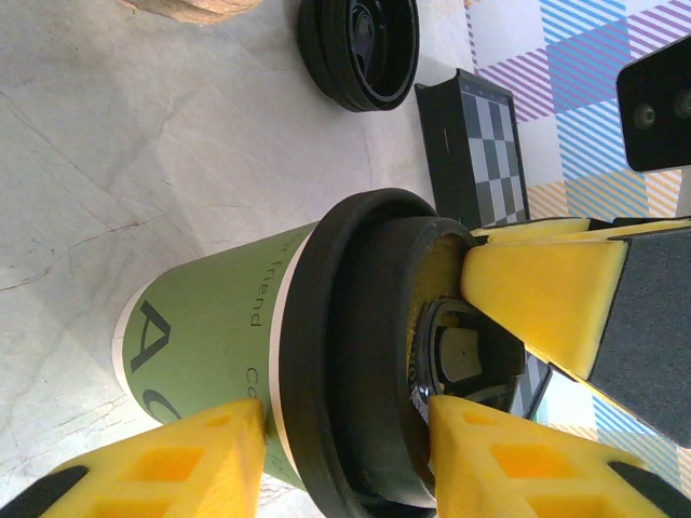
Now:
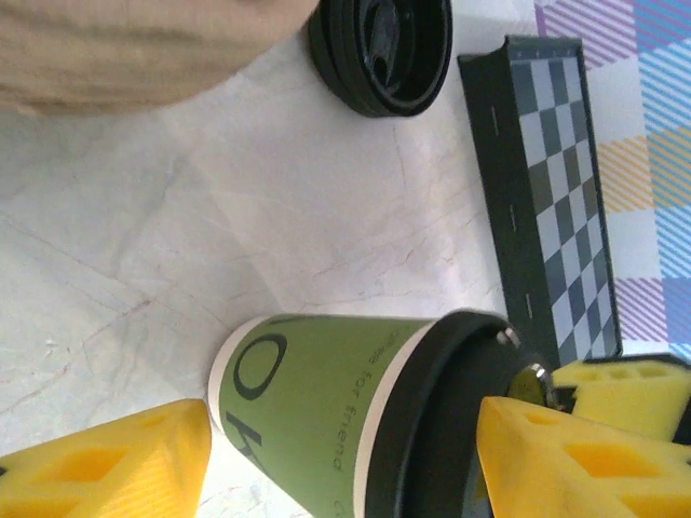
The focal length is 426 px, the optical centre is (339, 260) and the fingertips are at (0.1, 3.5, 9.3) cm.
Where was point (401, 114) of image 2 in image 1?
[376, 106]
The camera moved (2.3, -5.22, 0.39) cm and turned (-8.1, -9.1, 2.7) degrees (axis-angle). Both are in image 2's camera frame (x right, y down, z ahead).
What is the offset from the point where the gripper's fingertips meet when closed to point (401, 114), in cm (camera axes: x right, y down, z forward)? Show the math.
In image 1: (376, 106)
Lens distortion: small
Without the rotation = (376, 106) rotated by (8.1, 9.1, -2.7) degrees = (441, 25)
Disparity in y = 25 - 114 = -89 px
Pixels from centre = 25 - 260 = -235 px
Depth = (focal length * move down - pixels from centre * move ahead) / disparity = (426 * (-5.22) - (-235) * 0.39) / (-89) = (-2223.72 - (-91.65)) / (-89) = -2132.07 / (-89) = 24.0 cm
Right of the camera = (x - centre x) * depth / focal length = (401 - 339) * 24.0 / 426 = 3.5 cm
Down from the camera = (y - centre y) * depth / focal length = (114 - 260) * 24.0 / 426 = -8.2 cm
From the fingertips = (right, down, depth) - fingertips = (3.5, -8.2, 24.0) - (0.1, 3.5, 9.3) = (3.4, -11.7, 14.7) cm
Would the fingertips close on that exact spot? no
